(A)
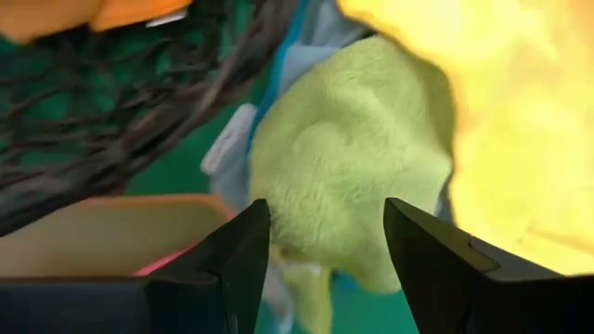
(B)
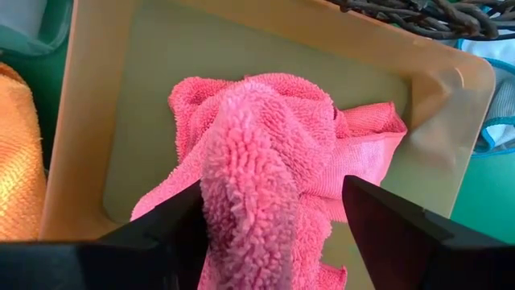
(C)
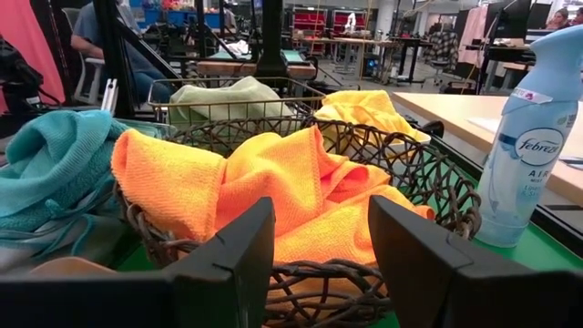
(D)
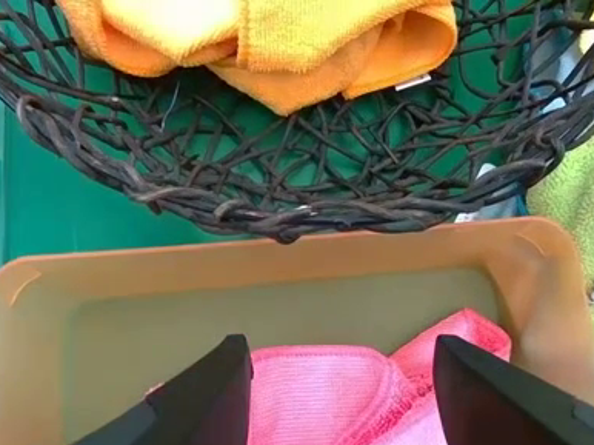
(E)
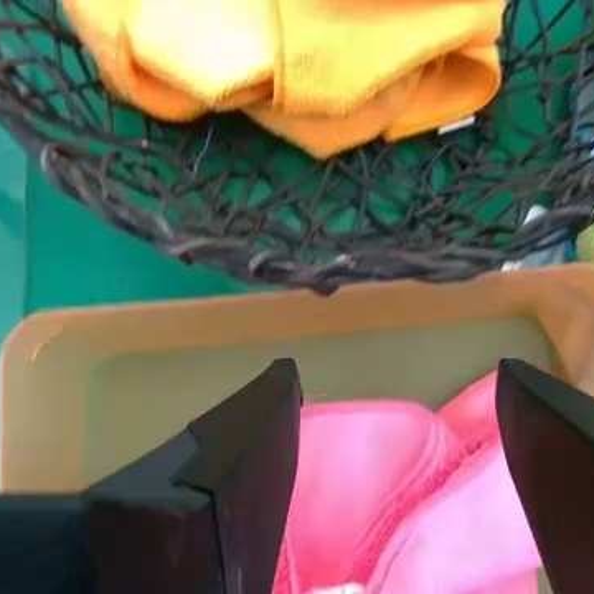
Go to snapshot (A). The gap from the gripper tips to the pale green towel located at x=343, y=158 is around 1.2 inches.
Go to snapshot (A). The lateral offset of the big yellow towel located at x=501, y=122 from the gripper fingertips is 4.6 inches to the right.
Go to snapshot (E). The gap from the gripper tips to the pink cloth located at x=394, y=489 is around 6.4 inches.
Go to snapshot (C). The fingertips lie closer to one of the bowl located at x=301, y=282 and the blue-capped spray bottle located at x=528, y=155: the bowl.
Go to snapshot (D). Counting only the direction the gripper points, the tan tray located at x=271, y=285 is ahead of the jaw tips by 6.3 inches.
